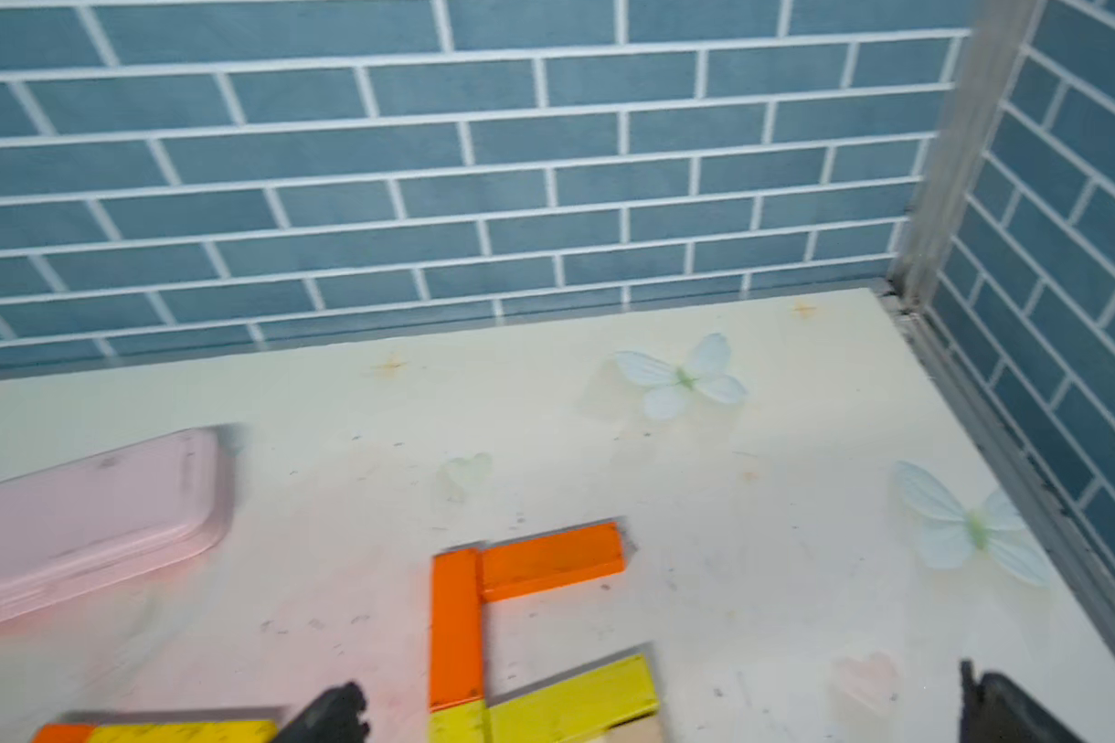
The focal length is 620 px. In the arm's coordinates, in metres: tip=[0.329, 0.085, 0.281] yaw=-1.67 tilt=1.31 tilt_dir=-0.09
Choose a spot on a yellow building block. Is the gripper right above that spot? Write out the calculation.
Yellow building block: at (552, 719)
Where the gripper would land: below the picture
Error right in the picture ~ -0.054 m
Error up in the picture ~ 0.088 m
Picture right, in the arm's axes = (cos(yaw), sin(yaw)) = (cos(-1.67), sin(-1.67)) = (-0.099, -0.995)
Picture up, in the arm's axes = (-sin(yaw), cos(yaw)) = (0.995, -0.099)
Move = error right * picture right + error up * picture up = -0.054 * (-0.099, -0.995) + 0.088 * (0.995, -0.099) = (0.093, 0.045) m
Goal = tip + move = (0.329, 0.085) + (0.093, 0.045) = (0.422, 0.130) m
Length of the move = sqrt(0.093**2 + 0.045**2) = 0.103 m
Lined up (within 0.02 m)? 0.103 >= 0.02, so no
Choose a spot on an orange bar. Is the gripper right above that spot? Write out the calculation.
Orange bar: at (558, 559)
Where the gripper would land: below the picture
Error right in the picture ~ -0.061 m
Error up in the picture ~ 0.176 m
Picture right, in the arm's axes = (cos(yaw), sin(yaw)) = (cos(-1.67), sin(-1.67)) = (-0.099, -0.995)
Picture up, in the arm's axes = (-sin(yaw), cos(yaw)) = (0.995, -0.099)
Move = error right * picture right + error up * picture up = -0.061 * (-0.099, -0.995) + 0.176 * (0.995, -0.099) = (0.181, 0.043) m
Goal = tip + move = (0.329, 0.085) + (0.181, 0.043) = (0.510, 0.128) m
Length of the move = sqrt(0.181**2 + 0.043**2) = 0.186 m
Lined up (within 0.02 m)? 0.186 >= 0.02, so no
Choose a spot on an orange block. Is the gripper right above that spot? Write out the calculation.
Orange block: at (454, 666)
Where the gripper would land: below the picture
Error right in the picture ~ -0.112 m
Error up in the picture ~ 0.111 m
Picture right, in the arm's axes = (cos(yaw), sin(yaw)) = (cos(-1.67), sin(-1.67)) = (-0.099, -0.995)
Picture up, in the arm's axes = (-sin(yaw), cos(yaw)) = (0.995, -0.099)
Move = error right * picture right + error up * picture up = -0.112 * (-0.099, -0.995) + 0.111 * (0.995, -0.099) = (0.122, 0.100) m
Goal = tip + move = (0.329, 0.085) + (0.122, 0.100) = (0.451, 0.185) m
Length of the move = sqrt(0.122**2 + 0.100**2) = 0.158 m
Lined up (within 0.02 m)? 0.158 >= 0.02, so no
